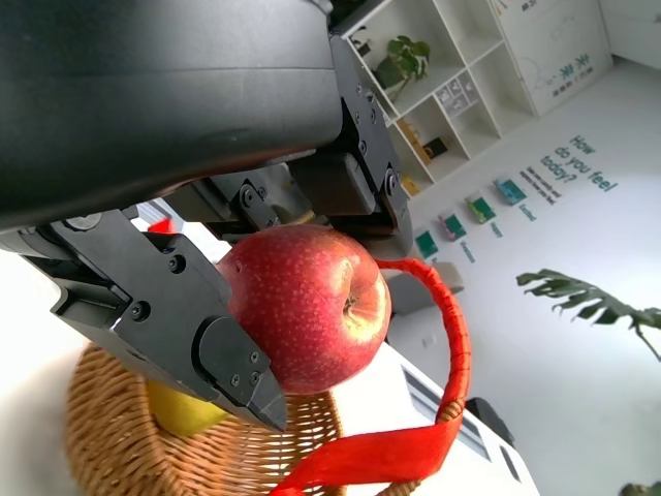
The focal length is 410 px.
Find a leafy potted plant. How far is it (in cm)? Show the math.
Location: (405, 64)
Edge pixels: (378, 82), (426, 43)
Apparent size = √((426 - 378)² + (82 - 43)²) = 62 px
Actual size ≈ 50.0 cm
Depth = focal length · actual size / apparent size = 410 · 50.0 / 62 = 330.6 cm
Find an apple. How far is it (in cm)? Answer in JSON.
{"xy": [311, 297], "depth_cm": 13.2}
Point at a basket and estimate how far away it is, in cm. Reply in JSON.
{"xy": [120, 454], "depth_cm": 17.1}
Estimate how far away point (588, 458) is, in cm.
208.1
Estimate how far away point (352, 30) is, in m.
3.096
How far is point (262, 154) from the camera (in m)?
0.081
